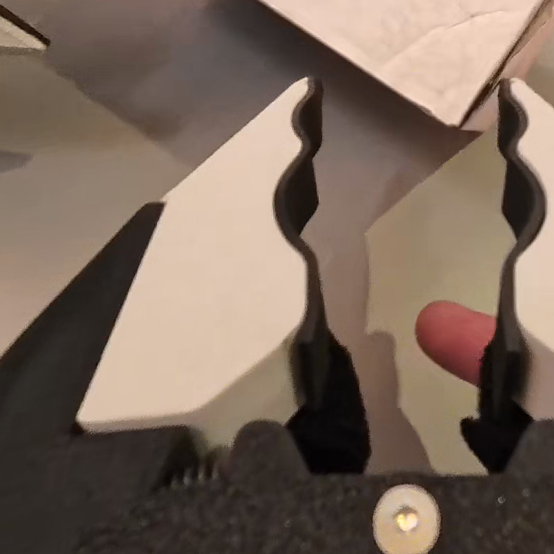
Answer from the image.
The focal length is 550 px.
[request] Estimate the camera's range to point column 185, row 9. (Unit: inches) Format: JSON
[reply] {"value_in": 9.8}
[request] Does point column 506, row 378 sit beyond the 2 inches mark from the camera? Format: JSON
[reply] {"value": true}
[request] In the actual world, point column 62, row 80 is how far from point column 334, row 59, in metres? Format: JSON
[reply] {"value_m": 0.111}
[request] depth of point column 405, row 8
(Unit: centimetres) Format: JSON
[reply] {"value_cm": 13.1}
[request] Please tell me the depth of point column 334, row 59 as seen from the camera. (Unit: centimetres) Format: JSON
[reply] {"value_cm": 23.8}
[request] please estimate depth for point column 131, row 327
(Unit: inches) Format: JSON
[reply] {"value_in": 3.2}
